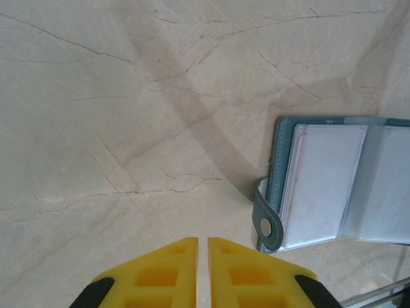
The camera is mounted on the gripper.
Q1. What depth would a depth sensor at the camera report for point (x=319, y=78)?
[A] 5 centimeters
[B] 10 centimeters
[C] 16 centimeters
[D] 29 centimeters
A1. [C]

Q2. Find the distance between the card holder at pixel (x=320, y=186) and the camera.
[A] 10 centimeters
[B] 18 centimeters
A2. [B]

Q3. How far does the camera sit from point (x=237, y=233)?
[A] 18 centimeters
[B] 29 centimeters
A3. [A]

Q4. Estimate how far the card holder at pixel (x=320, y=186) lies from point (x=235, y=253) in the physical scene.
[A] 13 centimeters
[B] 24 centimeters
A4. [A]

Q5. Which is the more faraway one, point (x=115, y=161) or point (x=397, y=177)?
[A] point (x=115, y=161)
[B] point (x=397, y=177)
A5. [B]

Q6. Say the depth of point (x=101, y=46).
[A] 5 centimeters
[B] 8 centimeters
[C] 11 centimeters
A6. [C]

